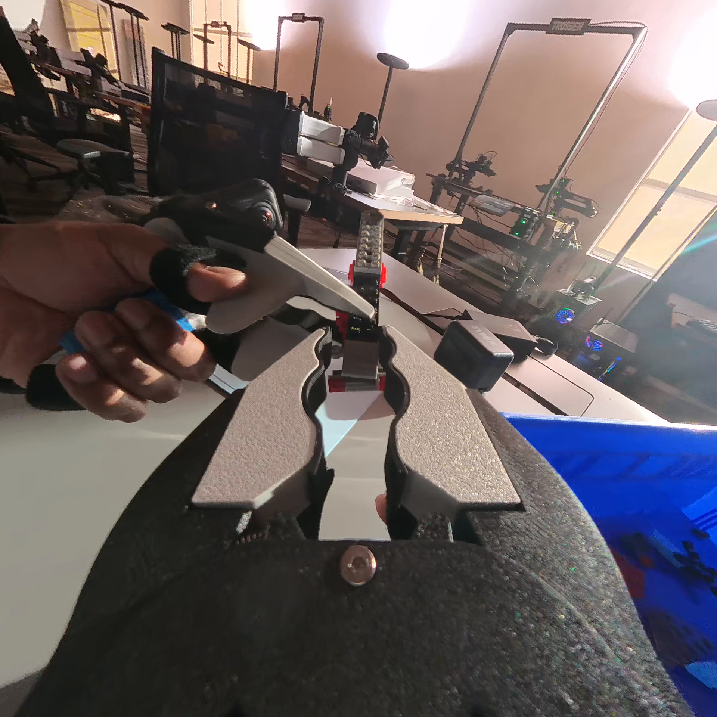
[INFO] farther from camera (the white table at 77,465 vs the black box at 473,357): The black box.
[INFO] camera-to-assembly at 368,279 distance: 0.17 m.
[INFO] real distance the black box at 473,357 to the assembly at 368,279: 0.21 m.
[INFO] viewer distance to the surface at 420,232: 3.17 m.
